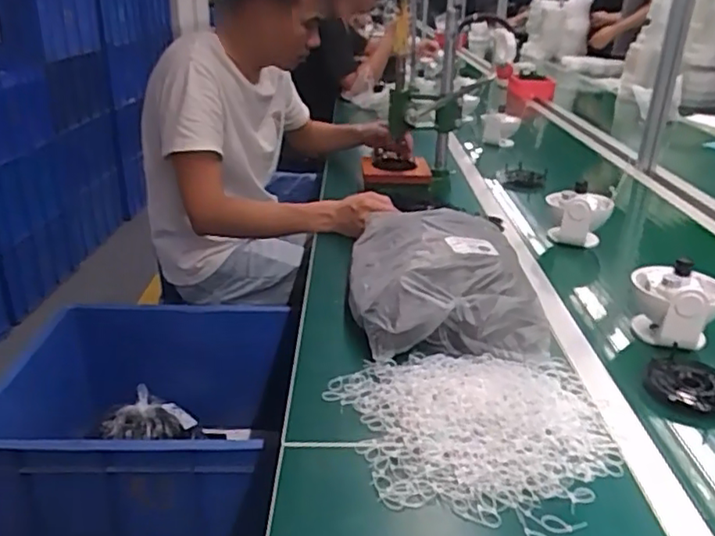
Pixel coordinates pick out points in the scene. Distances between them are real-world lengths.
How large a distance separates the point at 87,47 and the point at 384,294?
6.912 ft

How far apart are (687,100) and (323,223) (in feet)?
6.242

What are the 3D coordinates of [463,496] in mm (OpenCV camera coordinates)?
(99, 213, 576)

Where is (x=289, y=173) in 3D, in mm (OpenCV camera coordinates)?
(-241, -337, 2214)

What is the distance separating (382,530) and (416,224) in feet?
1.738

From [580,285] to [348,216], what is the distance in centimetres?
45.7

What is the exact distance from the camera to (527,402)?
0.682m

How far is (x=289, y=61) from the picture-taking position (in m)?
1.491

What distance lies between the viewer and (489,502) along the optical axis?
0.571 m

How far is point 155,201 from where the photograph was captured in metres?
1.379

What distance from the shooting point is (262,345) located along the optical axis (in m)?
1.375

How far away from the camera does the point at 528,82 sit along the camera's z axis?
2.742 metres

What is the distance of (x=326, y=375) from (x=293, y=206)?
500 mm

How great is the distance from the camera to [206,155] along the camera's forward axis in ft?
3.959

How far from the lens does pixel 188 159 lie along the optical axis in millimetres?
1232

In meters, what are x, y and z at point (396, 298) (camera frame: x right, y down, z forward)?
(0.051, 0.040, 0.812)

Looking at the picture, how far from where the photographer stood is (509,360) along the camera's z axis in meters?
0.770

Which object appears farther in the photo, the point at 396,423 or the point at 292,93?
the point at 292,93

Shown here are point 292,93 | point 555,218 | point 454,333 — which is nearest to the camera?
point 454,333

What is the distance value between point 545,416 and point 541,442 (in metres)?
0.039

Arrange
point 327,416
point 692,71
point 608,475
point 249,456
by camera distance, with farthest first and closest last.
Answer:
point 692,71
point 249,456
point 327,416
point 608,475

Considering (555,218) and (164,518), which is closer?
(164,518)

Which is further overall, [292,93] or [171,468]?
[292,93]
